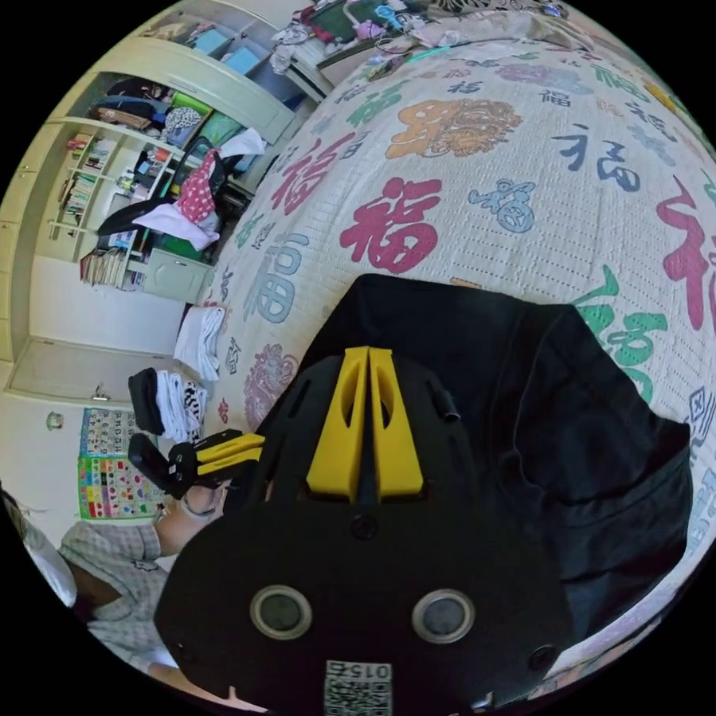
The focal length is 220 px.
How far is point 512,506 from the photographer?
11.2 centimetres

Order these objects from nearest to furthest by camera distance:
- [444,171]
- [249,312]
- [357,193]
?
[444,171]
[357,193]
[249,312]

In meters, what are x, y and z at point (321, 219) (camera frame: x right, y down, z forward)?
(-0.050, -0.180, 0.258)

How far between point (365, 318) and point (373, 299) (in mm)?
19

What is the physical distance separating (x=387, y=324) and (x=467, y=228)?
0.367ft

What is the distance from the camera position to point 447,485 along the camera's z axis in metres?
0.057

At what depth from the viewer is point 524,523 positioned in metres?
0.103

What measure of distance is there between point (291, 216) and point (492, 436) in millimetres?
404

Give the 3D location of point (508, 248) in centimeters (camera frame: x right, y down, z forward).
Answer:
(11.8, -8.6, 13.9)

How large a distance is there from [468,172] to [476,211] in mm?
56

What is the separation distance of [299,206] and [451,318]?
1.035ft

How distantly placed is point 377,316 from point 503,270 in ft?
0.370

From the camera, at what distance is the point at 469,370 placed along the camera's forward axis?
0.147 m

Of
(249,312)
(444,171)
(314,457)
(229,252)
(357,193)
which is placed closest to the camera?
(314,457)

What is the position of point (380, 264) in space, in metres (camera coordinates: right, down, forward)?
(0.021, -0.092, 0.209)

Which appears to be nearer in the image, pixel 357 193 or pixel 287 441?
pixel 287 441

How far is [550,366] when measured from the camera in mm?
111

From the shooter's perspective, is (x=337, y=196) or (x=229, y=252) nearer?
(x=337, y=196)

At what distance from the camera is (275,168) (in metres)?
0.429

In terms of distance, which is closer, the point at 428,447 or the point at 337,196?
the point at 428,447

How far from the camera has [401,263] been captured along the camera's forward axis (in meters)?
0.196

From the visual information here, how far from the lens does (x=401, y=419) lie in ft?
0.254

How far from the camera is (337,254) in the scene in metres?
0.243
